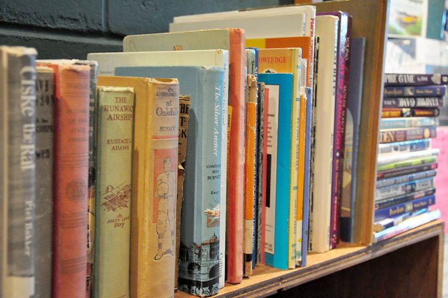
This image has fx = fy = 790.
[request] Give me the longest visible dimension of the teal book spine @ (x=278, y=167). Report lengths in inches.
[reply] The object referred to as the teal book spine @ (x=278, y=167) is roughly 8.2 inches long.
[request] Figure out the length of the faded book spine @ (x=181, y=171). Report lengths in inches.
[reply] The length of the faded book spine @ (x=181, y=171) is about 7.1 inches.
